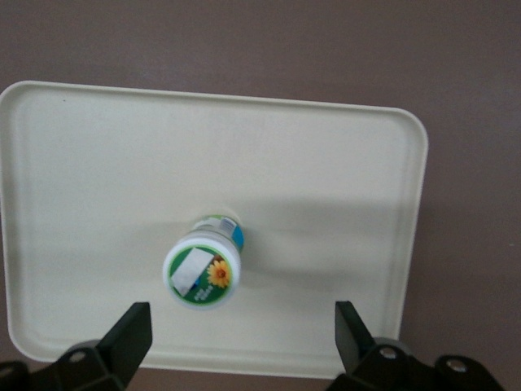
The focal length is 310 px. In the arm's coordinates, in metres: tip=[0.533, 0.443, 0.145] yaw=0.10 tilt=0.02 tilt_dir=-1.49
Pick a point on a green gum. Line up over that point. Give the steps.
Green gum: at (203, 264)
Where the gripper would land: (255, 228)
Offset right in the picture: about -0.030 m
Offset up in the picture: about 0.003 m
Picture right, in the arm's axes = (cos(yaw), sin(yaw)) = (cos(0.10), sin(0.10)) = (0.995, 0.100)
Picture up, in the arm's axes = (-sin(yaw), cos(yaw)) = (-0.100, 0.995)
Move = offset right * picture right + offset up * picture up = -0.030 * (0.995, 0.100) + 0.003 * (-0.100, 0.995) = (-0.030, 0.000) m
Goal = tip + move = (0.533, 0.443) + (-0.030, 0.000) = (0.503, 0.443) m
Distance to move = sqrt((-0.030)^2 + 0.000^2) = 0.030 m
Lined up to begin with (within 0.02 m)? 0.030 >= 0.02, so no
